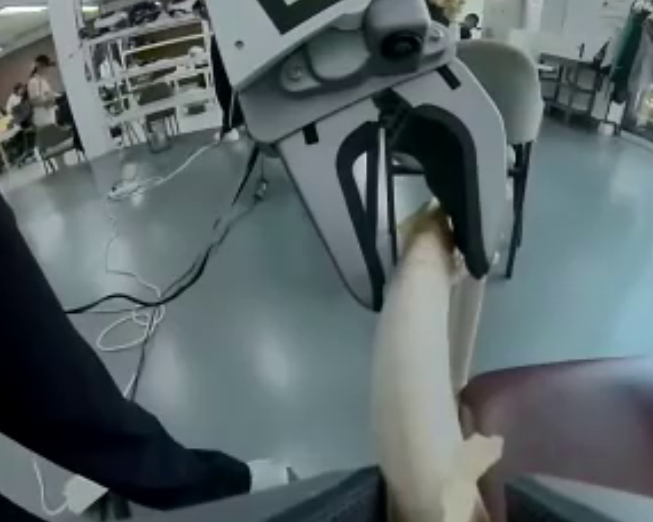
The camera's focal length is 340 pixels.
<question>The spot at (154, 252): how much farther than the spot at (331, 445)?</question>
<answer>The spot at (154, 252) sits 94.1 centimeters further back.</answer>
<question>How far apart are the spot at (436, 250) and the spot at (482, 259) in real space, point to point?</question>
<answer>Looks like 2.6 centimeters.</answer>
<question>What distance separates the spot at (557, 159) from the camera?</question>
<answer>Around 236.4 centimeters.</answer>
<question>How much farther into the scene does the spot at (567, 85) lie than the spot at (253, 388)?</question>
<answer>Close to 235.9 centimeters.</answer>
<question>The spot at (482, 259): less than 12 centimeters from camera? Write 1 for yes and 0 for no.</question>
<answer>0</answer>
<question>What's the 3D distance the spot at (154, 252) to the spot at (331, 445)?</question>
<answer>My estimate is 135.5 centimeters.</answer>
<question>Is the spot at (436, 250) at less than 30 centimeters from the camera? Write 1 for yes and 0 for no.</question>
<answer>1</answer>
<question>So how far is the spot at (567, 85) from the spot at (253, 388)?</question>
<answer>~463.4 centimeters</answer>
